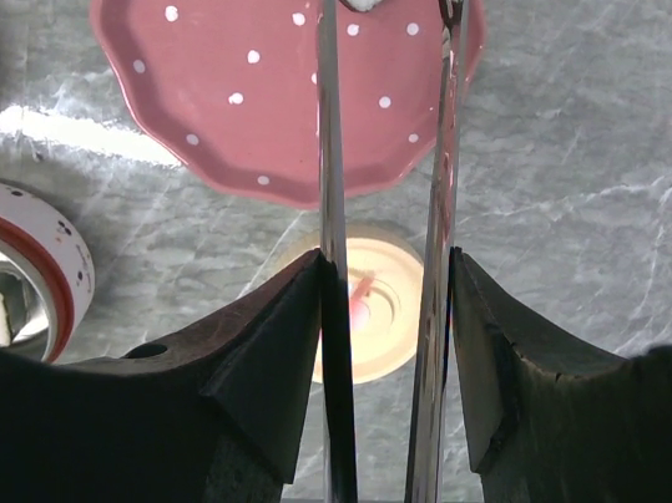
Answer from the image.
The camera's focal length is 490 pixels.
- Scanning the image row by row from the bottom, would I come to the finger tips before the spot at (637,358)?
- no
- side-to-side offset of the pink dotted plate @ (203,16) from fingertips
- left by 0.100m
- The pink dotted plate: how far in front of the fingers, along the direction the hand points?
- 0.154m
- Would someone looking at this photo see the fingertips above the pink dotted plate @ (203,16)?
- no
